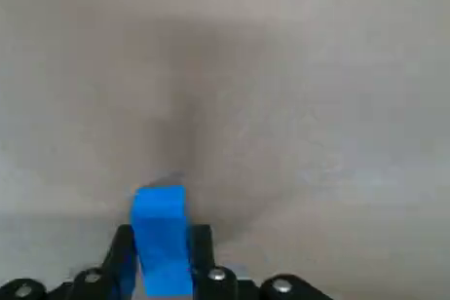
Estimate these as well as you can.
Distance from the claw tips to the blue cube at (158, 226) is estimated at 2.5 centimetres.
